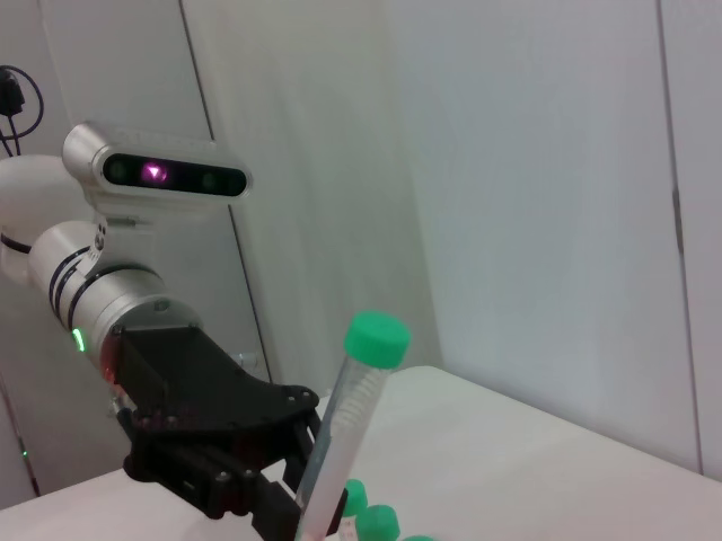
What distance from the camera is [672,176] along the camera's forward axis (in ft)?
1.664

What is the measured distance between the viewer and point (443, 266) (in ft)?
2.712

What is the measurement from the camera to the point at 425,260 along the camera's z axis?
863mm

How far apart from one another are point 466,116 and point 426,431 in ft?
1.077

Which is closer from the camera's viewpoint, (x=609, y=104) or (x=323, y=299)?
(x=609, y=104)

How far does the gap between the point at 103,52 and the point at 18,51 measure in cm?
18.4

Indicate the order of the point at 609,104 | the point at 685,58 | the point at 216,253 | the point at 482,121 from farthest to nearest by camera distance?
the point at 216,253 → the point at 482,121 → the point at 609,104 → the point at 685,58

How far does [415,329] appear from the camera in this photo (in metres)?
1.235

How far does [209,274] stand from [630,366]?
1426 mm

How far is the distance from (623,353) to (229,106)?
4.284 feet

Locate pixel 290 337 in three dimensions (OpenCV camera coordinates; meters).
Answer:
(-0.203, 0.169, 1.775)

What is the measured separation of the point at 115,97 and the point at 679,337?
1510 millimetres

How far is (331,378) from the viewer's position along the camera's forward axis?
64.06 inches

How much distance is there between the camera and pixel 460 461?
625 mm

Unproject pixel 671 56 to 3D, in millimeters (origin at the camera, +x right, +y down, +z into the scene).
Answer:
(212, -151, 483)

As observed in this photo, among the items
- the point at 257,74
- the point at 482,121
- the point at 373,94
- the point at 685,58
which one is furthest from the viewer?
the point at 257,74

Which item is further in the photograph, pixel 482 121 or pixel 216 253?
pixel 216 253

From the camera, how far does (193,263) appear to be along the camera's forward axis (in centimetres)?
183.0

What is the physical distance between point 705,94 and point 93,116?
4.967 ft

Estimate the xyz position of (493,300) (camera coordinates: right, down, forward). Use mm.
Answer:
(138, 30, 752)

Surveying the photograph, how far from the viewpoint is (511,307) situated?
725 mm

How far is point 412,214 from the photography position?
1147 mm

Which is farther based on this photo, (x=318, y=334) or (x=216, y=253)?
(x=216, y=253)
